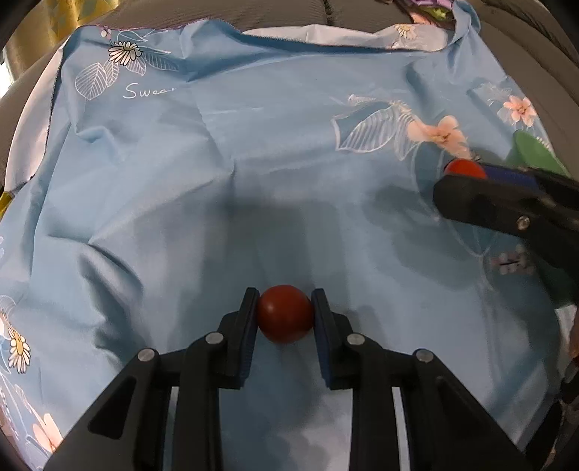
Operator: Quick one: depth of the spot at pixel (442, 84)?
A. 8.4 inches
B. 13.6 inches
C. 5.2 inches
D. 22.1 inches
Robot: B. 13.6 inches
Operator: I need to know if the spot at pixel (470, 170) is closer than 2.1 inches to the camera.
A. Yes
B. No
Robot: B. No
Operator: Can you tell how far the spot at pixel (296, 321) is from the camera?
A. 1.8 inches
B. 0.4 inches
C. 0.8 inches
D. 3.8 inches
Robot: D. 3.8 inches
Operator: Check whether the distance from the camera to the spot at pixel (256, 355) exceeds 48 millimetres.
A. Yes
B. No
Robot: A. Yes
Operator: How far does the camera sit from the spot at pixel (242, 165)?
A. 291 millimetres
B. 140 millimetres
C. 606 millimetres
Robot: B. 140 millimetres
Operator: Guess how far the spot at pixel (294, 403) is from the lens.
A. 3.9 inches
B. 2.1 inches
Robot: A. 3.9 inches
